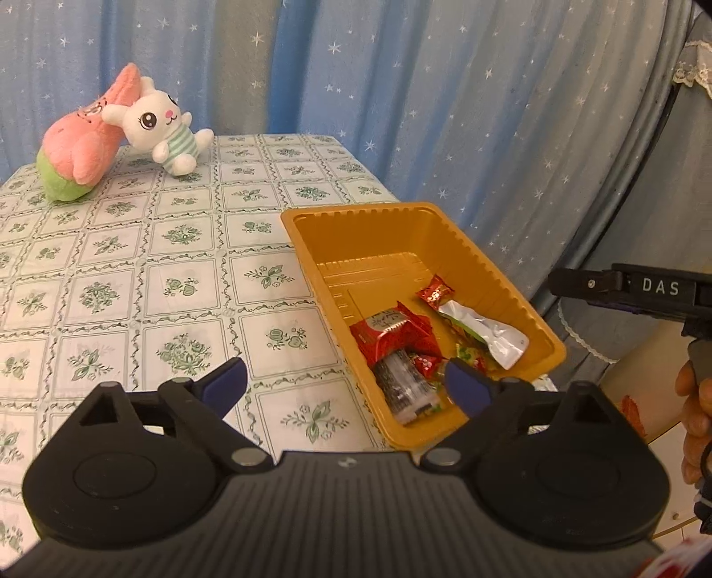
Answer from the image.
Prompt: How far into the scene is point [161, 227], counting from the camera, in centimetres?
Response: It's about 38.6 cm away.

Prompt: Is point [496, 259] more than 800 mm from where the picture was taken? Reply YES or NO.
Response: YES

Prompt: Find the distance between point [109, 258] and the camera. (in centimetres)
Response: The camera is 32.9 cm from point [109, 258].

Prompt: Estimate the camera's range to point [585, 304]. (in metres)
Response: Somewhere near 0.976 m.

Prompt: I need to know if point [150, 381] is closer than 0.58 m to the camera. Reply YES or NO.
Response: YES

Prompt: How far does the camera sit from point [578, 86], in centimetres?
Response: Roughly 72.1 cm.

